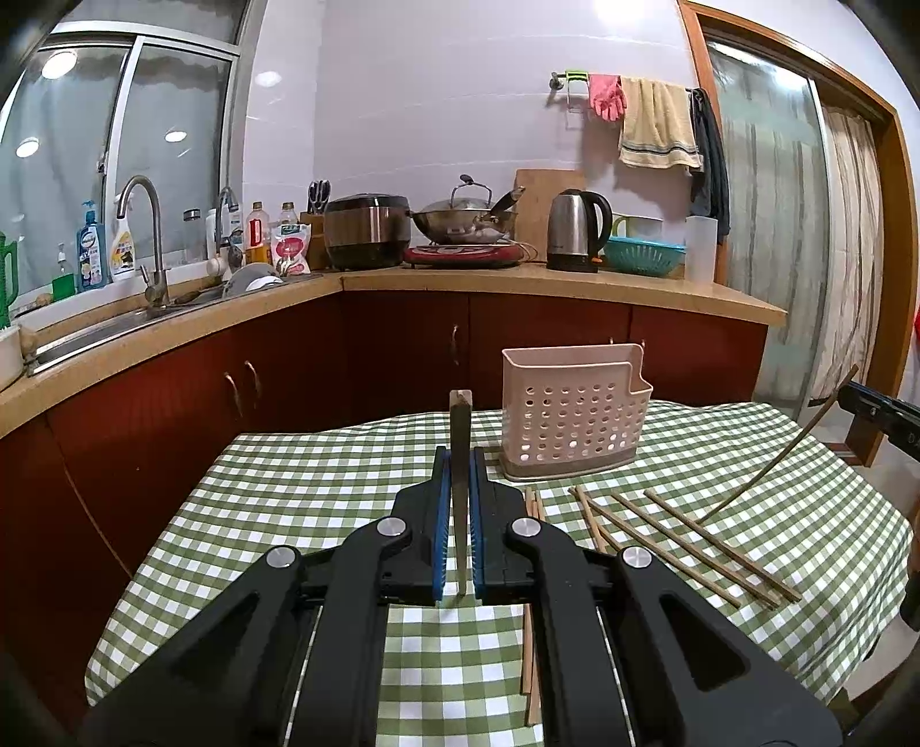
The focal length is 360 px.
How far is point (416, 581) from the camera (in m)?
0.061
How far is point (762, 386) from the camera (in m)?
1.311
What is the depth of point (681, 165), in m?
0.927
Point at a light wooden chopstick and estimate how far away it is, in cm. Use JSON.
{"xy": [704, 532], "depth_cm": 28.5}
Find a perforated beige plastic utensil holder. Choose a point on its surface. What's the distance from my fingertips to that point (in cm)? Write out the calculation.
Where the fingertips would meet: at (460, 463), depth ≈ 13.1 cm
Perforated beige plastic utensil holder: at (573, 405), depth ≈ 37.5 cm
Forward = object depth − fingertip depth = 37.5 − 13.1 = 24.4 cm
Right of the fingertips ≈ 12.4 cm
Down from the fingertips ≈ 0.3 cm
Distance = √(forward² + right² + down²) = √(24.4² + 12.4² + 0.3²) = 27.4 cm
